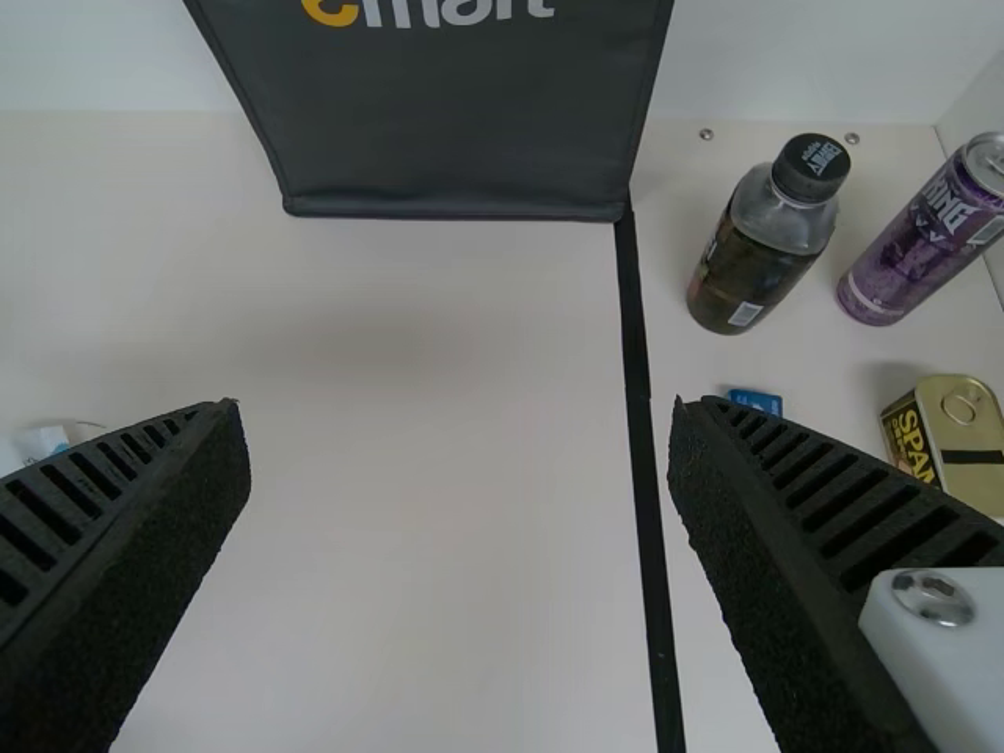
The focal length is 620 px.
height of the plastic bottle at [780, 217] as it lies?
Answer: It's 167mm tall.
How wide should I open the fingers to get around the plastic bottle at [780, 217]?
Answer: About 65mm, judging by the image.
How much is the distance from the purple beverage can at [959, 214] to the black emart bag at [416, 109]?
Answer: roughly 367mm
